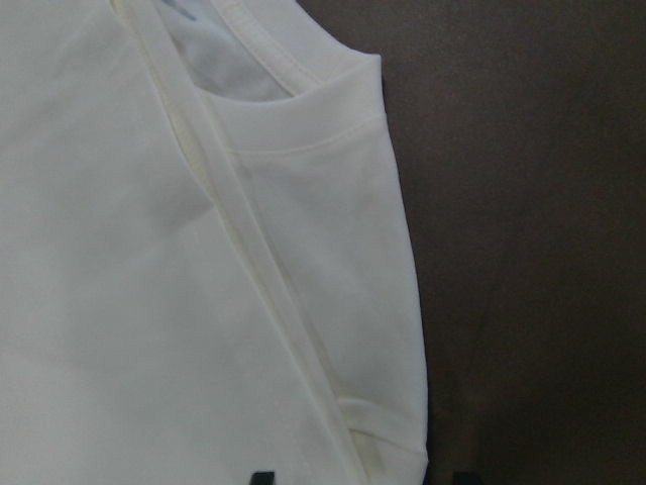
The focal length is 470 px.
Please report the distance between the lens and the surface at 428,302. I need it in inches.
6.4 inches
Could you check if the surface at 552,150 is closer to the camera than 9 inches?
yep
Tell me the distance between the camera and the surface at 595,37. I need it in inches.
6.2 inches
the depth at the surface at 598,54 (inches)?
6.2 inches
So how far is the surface at 360,128 from the surface at 428,302 (inches)?
2.7 inches
depth from camera for the surface at 360,128
I need it in inches.
6.9 inches
How far is the surface at 221,25 from where the picture was taken (inches)?
7.8 inches
How far would I have to move to get from the surface at 221,25 to the surface at 598,54 in a straight line (inches)?
5.7 inches
